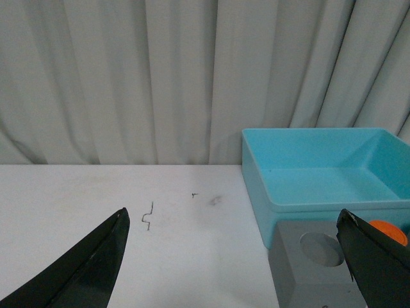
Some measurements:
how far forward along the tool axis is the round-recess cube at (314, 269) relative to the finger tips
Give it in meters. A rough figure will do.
0.10 meters
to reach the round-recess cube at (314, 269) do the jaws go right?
yes
